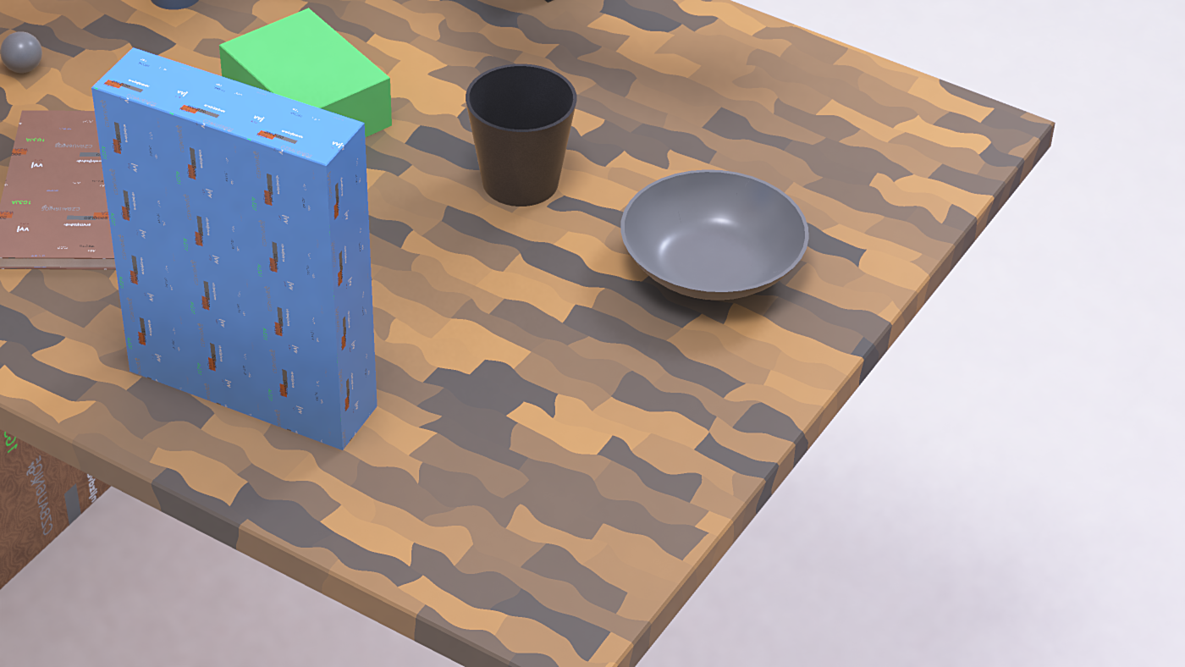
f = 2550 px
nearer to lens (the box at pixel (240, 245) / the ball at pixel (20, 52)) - the box
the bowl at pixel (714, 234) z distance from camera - 2.08 metres
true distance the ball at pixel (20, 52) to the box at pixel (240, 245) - 0.50 metres
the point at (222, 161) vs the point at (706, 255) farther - the point at (706, 255)
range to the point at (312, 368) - 1.85 metres
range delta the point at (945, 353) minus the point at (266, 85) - 1.13 metres
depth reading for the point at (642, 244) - 2.05 metres
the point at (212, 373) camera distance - 1.90 metres
